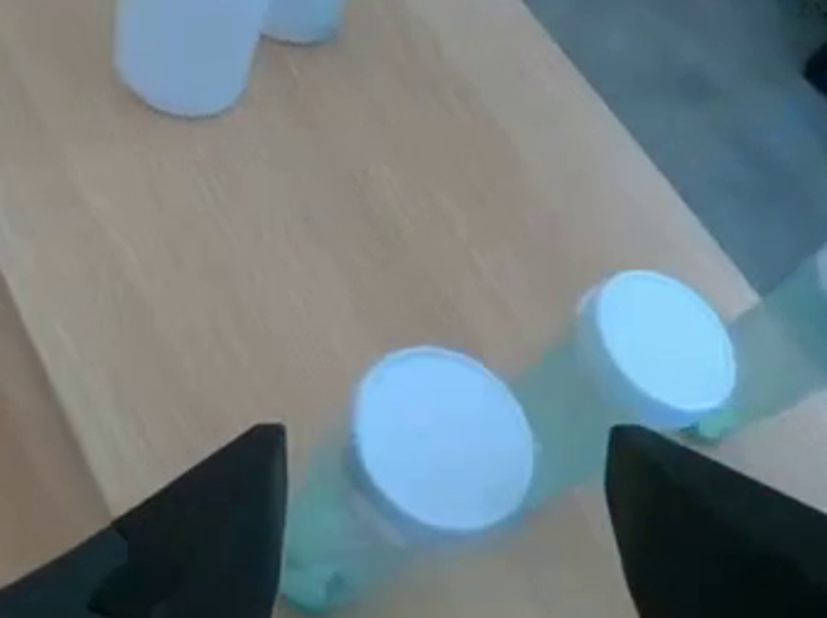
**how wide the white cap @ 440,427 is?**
My estimate is 2.5 centimetres.

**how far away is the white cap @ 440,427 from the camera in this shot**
About 10.5 centimetres.

